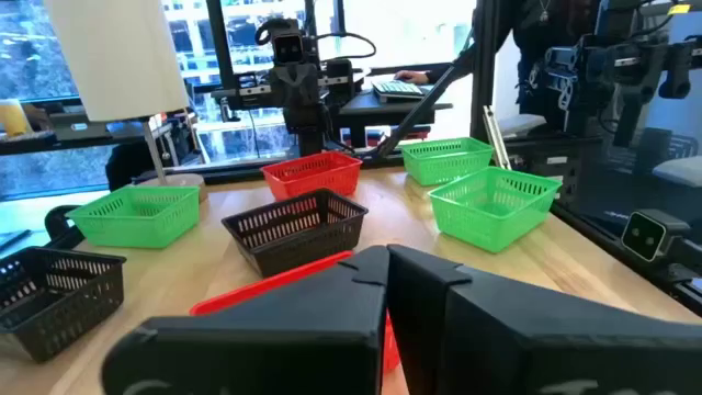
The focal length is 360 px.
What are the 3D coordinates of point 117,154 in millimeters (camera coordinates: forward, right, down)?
(2467, -1651, -326)

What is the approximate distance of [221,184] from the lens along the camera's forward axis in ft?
2.538

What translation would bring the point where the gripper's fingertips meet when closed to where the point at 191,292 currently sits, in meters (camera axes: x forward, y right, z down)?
(0.294, -0.196, 0.086)

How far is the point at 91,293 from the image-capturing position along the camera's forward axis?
0.351 m

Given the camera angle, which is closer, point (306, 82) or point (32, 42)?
point (306, 82)

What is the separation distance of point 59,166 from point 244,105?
3.729 m

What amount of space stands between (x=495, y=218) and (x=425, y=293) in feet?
1.242

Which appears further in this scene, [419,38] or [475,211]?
[419,38]

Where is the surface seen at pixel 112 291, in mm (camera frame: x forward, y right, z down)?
(369, -253, 95)

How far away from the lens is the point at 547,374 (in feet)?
0.119

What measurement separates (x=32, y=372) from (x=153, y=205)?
34.1 centimetres

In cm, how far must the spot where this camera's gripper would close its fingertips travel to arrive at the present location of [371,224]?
42.8

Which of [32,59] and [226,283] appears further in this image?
[32,59]

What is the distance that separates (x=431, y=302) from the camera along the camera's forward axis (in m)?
0.069

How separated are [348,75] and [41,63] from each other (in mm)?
3145

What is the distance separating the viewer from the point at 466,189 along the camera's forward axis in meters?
0.554

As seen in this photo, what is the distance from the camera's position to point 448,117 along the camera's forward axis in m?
1.006

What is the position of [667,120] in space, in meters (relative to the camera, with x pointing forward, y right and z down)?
(1.085, 0.968, -0.249)

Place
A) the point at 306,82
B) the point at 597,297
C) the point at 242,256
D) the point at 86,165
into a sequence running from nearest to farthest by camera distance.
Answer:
the point at 597,297, the point at 242,256, the point at 306,82, the point at 86,165

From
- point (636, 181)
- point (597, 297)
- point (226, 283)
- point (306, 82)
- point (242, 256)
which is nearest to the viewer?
point (597, 297)

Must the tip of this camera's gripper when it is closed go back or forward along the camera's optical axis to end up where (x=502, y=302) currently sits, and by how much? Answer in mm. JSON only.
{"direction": "back", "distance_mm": 56}

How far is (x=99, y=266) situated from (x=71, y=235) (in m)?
0.231

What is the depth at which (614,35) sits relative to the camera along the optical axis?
0.627 metres

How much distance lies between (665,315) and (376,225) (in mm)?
334

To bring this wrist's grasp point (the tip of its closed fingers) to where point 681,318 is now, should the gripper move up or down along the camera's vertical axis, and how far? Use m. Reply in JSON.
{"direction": "down", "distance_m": 0.088}

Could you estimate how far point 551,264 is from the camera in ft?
1.329

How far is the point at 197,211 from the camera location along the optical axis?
1.928 feet
